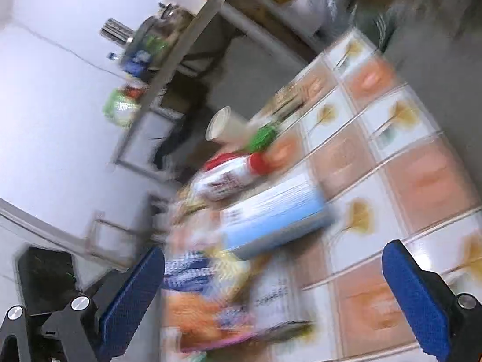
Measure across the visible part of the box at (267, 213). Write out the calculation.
Actual span ~ 7.7 cm
Opposite edges: (259, 192), (281, 245)
Apparent span = sqrt((281 - 259)**2 + (245 - 192)**2) = 57 px
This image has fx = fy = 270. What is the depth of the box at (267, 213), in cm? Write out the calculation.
Distance = focal length * actual span / apparent span = 270 * 7.7 / 57 = 36.5 cm
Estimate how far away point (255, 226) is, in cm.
33.6
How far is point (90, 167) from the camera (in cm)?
177.9
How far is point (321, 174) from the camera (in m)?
0.38
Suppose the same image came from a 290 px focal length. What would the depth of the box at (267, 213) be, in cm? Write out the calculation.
Distance = focal length * actual span / apparent span = 290 * 7.7 / 57 = 39.2 cm
